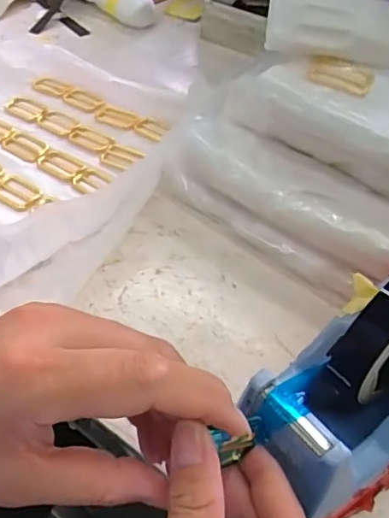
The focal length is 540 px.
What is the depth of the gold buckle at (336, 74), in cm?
39.7
